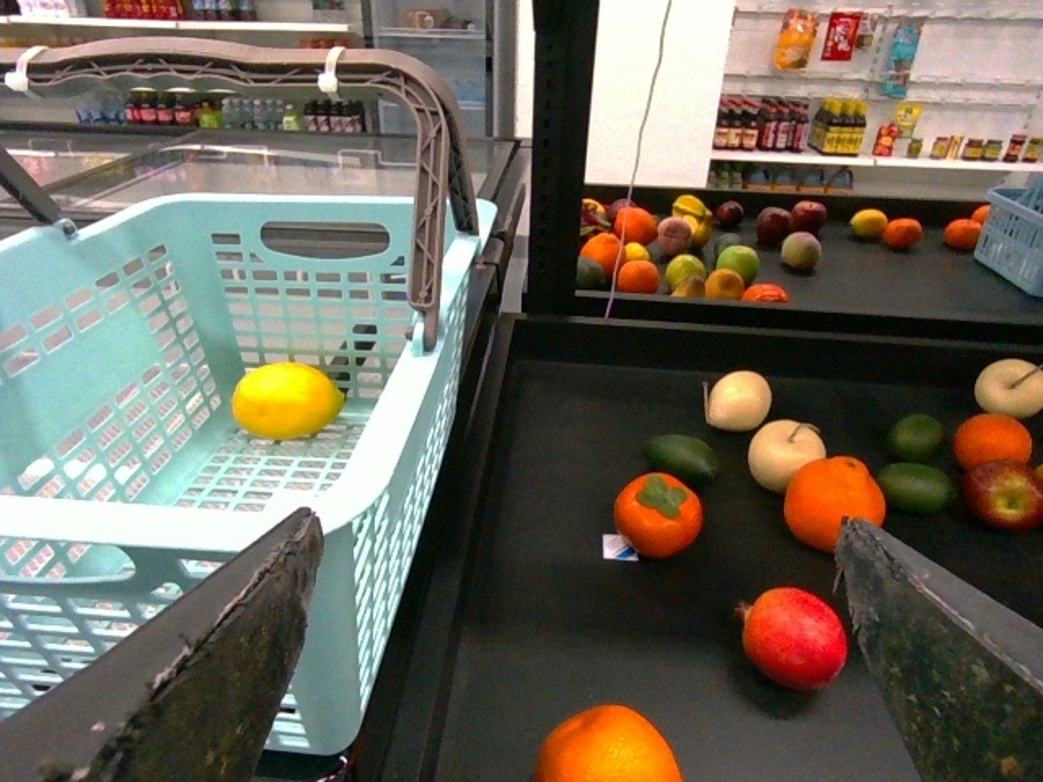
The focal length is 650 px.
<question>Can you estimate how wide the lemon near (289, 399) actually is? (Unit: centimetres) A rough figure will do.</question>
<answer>6 cm.</answer>
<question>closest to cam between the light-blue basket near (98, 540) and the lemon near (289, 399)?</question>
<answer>The light-blue basket.</answer>
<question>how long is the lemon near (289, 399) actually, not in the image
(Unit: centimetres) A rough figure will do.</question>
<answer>9 cm.</answer>
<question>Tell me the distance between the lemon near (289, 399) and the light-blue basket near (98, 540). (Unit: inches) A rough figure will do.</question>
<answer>13 in.</answer>
